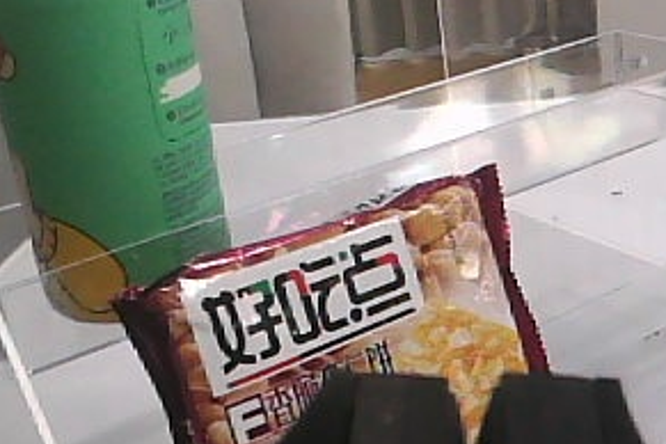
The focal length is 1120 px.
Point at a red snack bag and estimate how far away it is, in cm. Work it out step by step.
Location: (399, 287)
Opposite edges: (165, 406), (519, 288)
Span in the image = sqrt((519 - 165)^2 + (406 - 288)^2) = 373 px
Actual span: about 13.3 cm
Depth = focal length * actual span / span in the image = 1120 * 13.3 / 373 = 39.9 cm
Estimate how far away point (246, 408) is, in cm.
34.8
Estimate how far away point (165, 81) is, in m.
0.363
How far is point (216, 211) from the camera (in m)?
0.396
